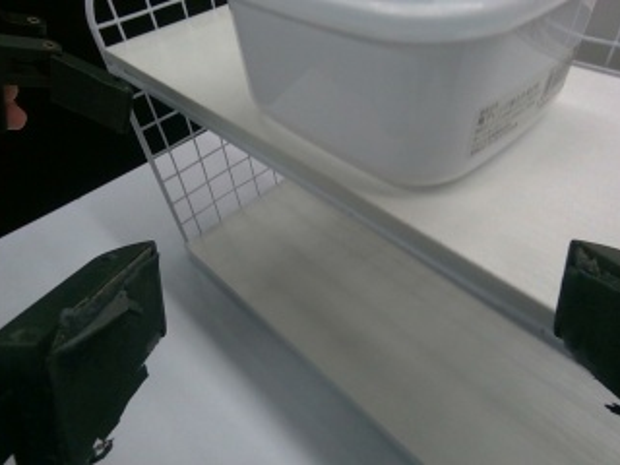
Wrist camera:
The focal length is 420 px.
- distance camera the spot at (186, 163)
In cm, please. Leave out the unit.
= 52.6
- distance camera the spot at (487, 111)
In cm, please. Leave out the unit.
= 13.4
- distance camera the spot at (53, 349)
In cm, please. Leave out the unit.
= 5.5
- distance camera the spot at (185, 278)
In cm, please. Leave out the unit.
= 40.1
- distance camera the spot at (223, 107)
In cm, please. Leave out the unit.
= 21.3
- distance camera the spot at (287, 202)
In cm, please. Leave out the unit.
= 44.1
